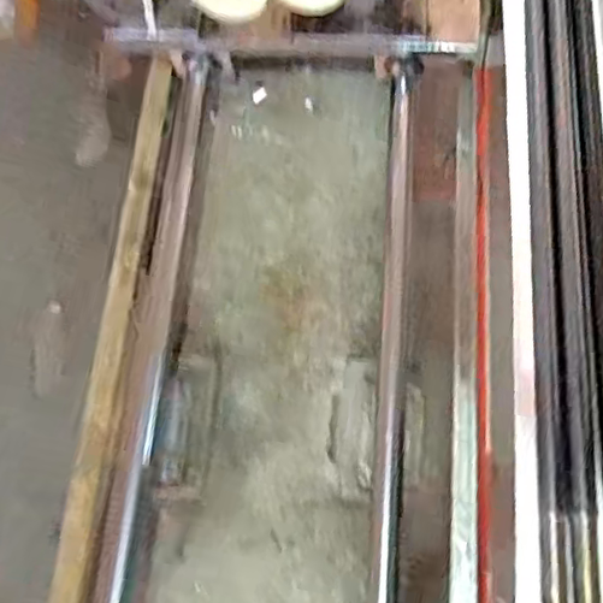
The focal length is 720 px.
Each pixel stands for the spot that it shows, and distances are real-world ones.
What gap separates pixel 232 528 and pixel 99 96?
1371 millimetres

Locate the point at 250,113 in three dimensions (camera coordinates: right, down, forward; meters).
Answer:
(-0.054, -0.223, 0.902)

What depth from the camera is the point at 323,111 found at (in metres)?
0.90

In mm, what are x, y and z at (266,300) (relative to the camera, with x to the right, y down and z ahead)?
(-33, 0, 797)

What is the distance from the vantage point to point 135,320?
2.620ft

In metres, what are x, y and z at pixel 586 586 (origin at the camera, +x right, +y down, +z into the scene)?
(0.236, 0.237, 0.554)

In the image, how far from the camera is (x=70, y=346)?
5.844 ft

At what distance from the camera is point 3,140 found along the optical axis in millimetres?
1809

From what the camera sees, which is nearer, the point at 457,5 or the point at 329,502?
the point at 329,502

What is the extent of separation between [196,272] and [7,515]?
43.53 inches

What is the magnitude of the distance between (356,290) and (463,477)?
0.750 ft

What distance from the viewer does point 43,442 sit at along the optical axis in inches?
69.19

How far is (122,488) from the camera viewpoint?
73.1 centimetres

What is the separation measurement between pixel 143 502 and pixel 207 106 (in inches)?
18.23

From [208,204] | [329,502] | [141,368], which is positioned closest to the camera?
[329,502]

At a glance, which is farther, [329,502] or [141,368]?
[141,368]

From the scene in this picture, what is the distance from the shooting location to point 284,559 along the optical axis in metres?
0.69

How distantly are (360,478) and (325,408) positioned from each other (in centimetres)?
8.2

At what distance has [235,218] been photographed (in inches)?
33.57

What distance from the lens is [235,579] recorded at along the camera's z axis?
68.8 centimetres

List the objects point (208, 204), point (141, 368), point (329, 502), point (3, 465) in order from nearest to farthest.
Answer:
point (329, 502), point (141, 368), point (208, 204), point (3, 465)

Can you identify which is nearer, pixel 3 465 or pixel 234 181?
pixel 234 181

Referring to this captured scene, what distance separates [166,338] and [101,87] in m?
1.20
